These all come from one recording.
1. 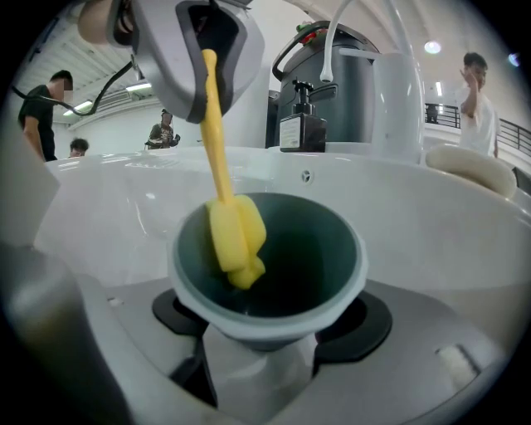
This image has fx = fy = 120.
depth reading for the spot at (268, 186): 25 centimeters.
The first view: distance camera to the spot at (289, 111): 47 centimeters.
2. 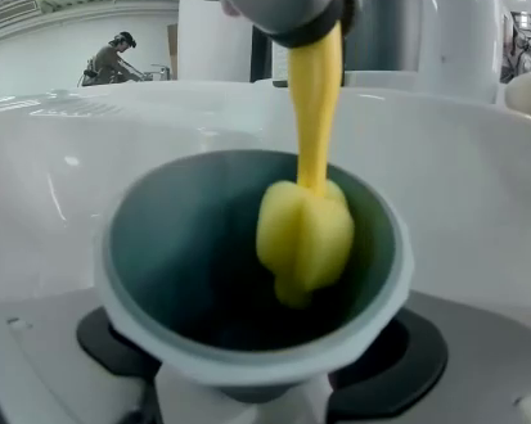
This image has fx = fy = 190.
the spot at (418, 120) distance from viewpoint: 9 centimeters.
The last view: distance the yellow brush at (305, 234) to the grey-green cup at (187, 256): 5 centimeters.
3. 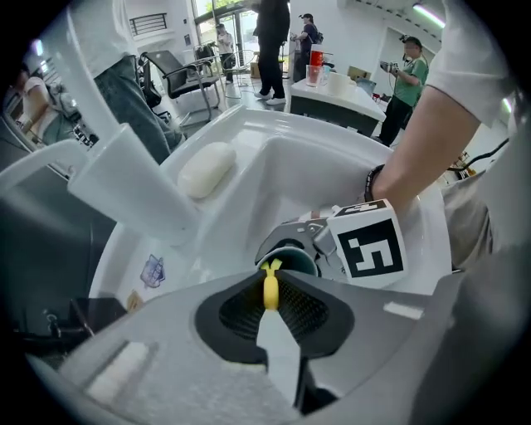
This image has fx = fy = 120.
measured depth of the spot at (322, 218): 15 centimeters.
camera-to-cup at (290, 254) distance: 16 centimeters.
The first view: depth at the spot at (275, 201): 9 centimeters.
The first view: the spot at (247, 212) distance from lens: 7 centimeters.
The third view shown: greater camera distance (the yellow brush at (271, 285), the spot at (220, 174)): The spot at (220, 174).
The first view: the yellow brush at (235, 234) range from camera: 6 centimeters.
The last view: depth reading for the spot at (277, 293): 9 centimeters.
